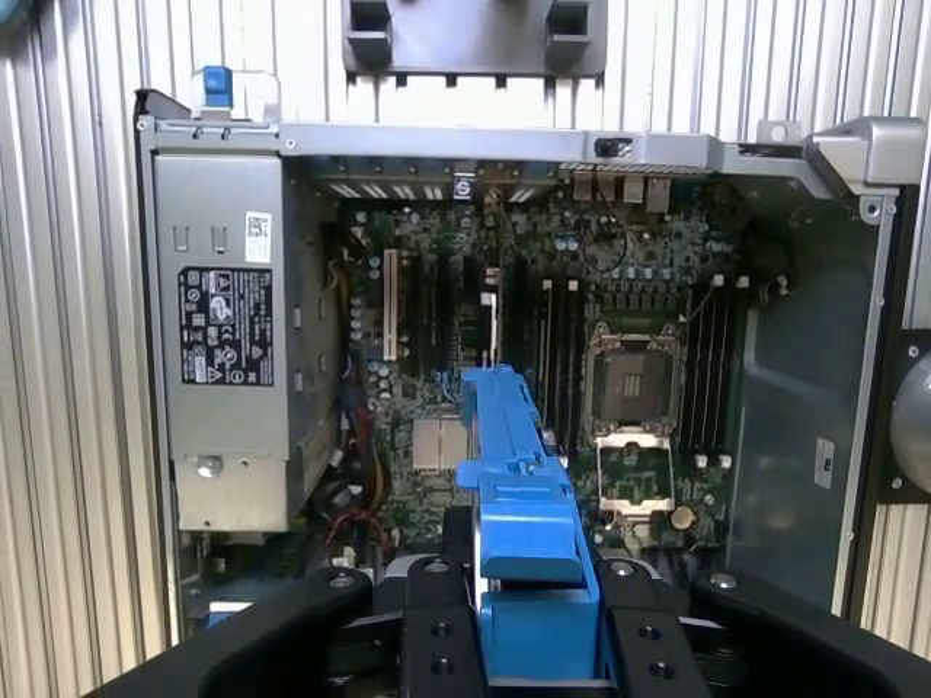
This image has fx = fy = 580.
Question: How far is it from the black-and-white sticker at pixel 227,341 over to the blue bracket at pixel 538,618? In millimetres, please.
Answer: 261 mm

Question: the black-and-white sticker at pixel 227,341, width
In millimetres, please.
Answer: 50 mm

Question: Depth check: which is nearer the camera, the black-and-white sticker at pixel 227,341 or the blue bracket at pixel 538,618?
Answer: The blue bracket

